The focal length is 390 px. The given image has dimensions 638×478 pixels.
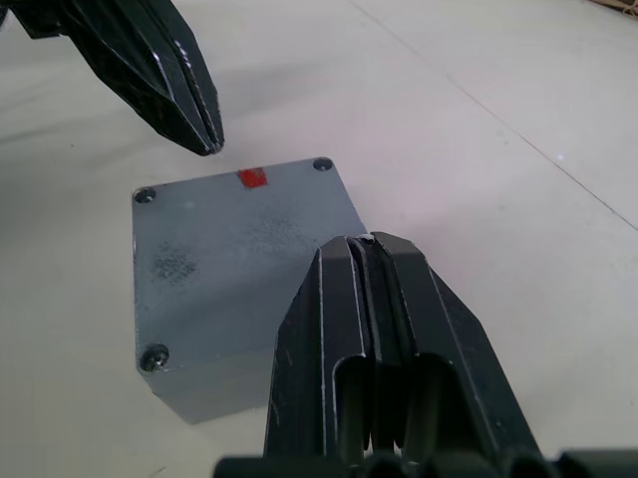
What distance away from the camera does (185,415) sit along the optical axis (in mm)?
130

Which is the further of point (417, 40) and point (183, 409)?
point (417, 40)

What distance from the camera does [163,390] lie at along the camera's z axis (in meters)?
0.11

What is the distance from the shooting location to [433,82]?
30.3cm

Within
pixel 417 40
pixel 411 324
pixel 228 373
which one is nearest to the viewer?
pixel 411 324

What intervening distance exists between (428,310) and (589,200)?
22.3 cm

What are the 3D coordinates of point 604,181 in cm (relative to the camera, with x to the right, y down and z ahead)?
(17.9, -3.4, 24.4)

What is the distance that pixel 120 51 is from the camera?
0.11 meters

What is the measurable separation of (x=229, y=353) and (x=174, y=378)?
1.7 centimetres

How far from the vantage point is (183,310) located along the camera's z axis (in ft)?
0.36

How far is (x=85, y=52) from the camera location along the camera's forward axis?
0.12 meters

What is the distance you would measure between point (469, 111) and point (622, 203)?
0.11 metres

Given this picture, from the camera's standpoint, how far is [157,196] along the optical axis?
0.14 meters

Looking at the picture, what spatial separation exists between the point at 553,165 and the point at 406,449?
24.5 centimetres

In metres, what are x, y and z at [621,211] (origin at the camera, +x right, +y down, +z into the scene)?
(0.177, -0.015, 0.228)

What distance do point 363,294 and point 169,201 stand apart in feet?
0.29

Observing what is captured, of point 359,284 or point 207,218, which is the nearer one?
point 359,284

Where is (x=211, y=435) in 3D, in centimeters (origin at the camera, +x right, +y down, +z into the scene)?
(-3.7, 6.9, 13.5)

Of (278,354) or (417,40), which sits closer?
(278,354)

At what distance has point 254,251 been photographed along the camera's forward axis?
0.12 metres

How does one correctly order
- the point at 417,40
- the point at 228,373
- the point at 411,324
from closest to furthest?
1. the point at 411,324
2. the point at 228,373
3. the point at 417,40

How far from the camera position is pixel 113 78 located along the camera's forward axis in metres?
0.12

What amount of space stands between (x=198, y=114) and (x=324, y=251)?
0.181ft
